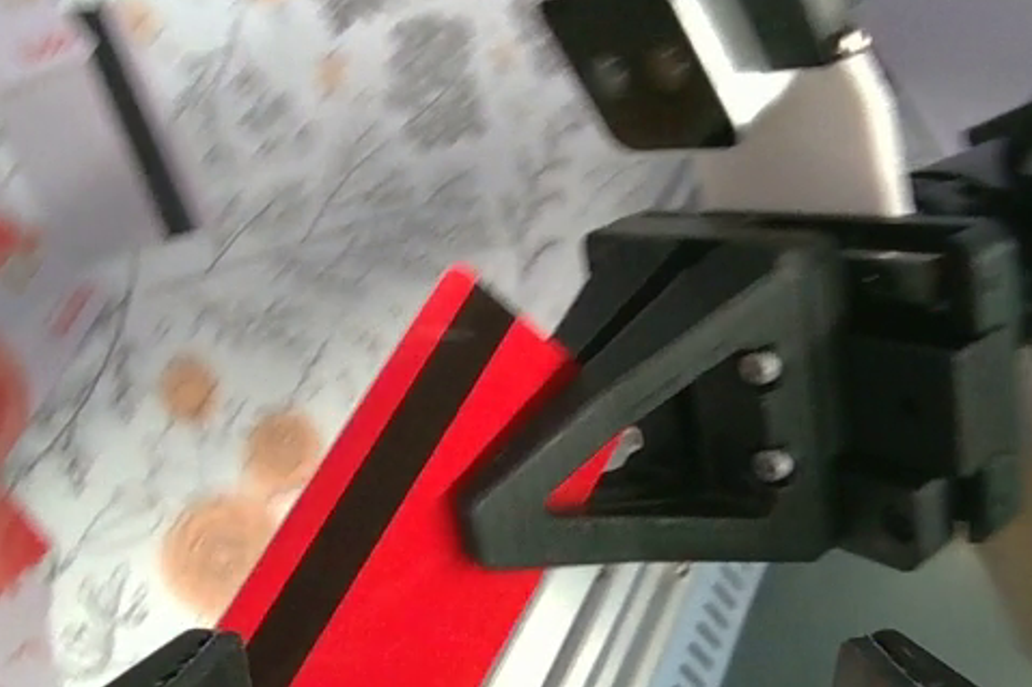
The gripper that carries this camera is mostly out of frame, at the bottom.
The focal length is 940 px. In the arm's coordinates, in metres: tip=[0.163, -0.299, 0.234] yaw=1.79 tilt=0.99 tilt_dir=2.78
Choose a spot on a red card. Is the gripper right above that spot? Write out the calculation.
Red card: at (369, 617)
Where the gripper would land: (38, 675)
Offset right in the image: about 0.019 m
Offset up in the image: about 0.010 m
Image right, in the arm's axes = (cos(yaw), sin(yaw)) = (cos(1.79), sin(1.79)) = (-0.217, 0.976)
Image up, in the arm's axes = (-sin(yaw), cos(yaw)) = (-0.976, -0.217)
Move = offset right * image right + offset up * image up = 0.019 * (-0.217, 0.976) + 0.010 * (-0.976, -0.217) = (-0.014, 0.016) m
New position = tip + move = (0.163, -0.299) + (-0.014, 0.016) = (0.149, -0.283) m
Distance to move = sqrt((-0.014)^2 + 0.016^2) = 0.021 m
Lined up (within 0.02 m)? 0.021 >= 0.02, so no
